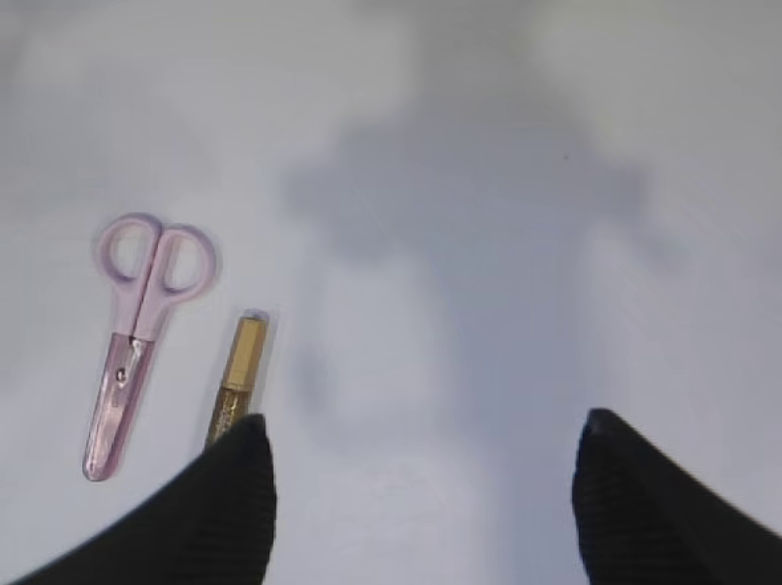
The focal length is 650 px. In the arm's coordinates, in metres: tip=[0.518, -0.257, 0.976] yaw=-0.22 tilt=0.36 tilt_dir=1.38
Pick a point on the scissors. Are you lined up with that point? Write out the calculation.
Scissors: pixel (146, 297)
Going straight down, the gripper lands at: (418, 319)
Error right in the image ≈ -0.124 m
Error up in the image ≈ 0.011 m
Image right, in the arm's axes = (cos(yaw), sin(yaw)) = (cos(-0.22), sin(-0.22)) = (0.976, -0.218)
Image up, in the arm's axes = (-sin(yaw), cos(yaw)) = (0.218, 0.976)
Move = error right × image right + error up × image up = -0.124 × (0.976, -0.218) + 0.011 × (0.218, 0.976) = (-0.119, 0.038) m
Goal = tip + move = (0.518, -0.257) + (-0.119, 0.038) = (0.399, -0.219) m
Distance to move = √((-0.119)² + 0.038²) = 0.125 m
Lined up (within 0.02 m)? 0.125 ≥ 0.02, so no
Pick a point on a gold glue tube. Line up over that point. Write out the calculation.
Gold glue tube: pixel (246, 350)
Going straight down, the gripper lands at: (418, 319)
Error right in the image ≈ -0.077 m
Error up in the image ≈ -0.013 m
Image right, in the arm's axes = (cos(yaw), sin(yaw)) = (cos(-0.22), sin(-0.22)) = (0.976, -0.218)
Image up, in the arm's axes = (-sin(yaw), cos(yaw)) = (0.218, 0.976)
Move = error right × image right + error up × image up = -0.077 × (0.976, -0.218) + (-0.013) × (0.218, 0.976) = (-0.078, 0.004) m
Goal = tip + move = (0.518, -0.257) + (-0.078, 0.004) = (0.440, -0.253) m
Distance to move = √((-0.078)² + 0.004²) = 0.078 m
Lined up to begin with (within 0.02 m)? 0.078 ≥ 0.02, so no
